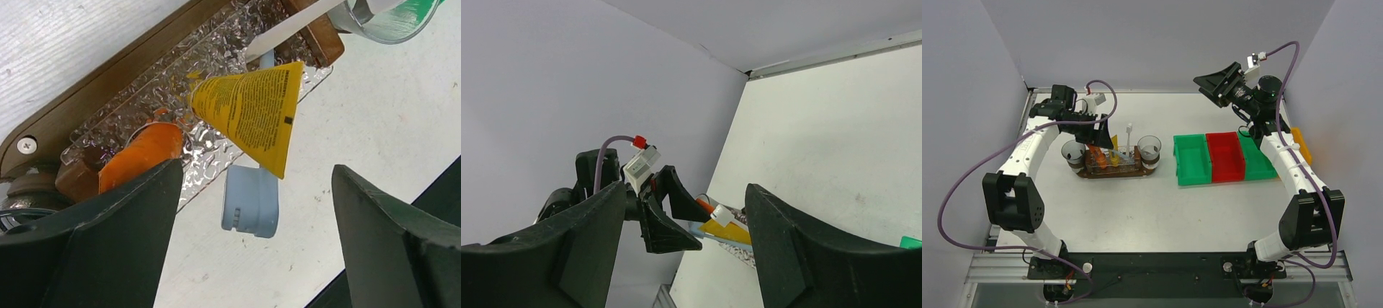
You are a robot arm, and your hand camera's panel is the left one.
(1) Judging by the image, how wide do you think the pale blue handle at x=251, y=204 is?
Solution: around 2.1 centimetres
(2) Can you tell how far the pale blue handle at x=251, y=204 is from the camera?
Solution: around 13.1 centimetres
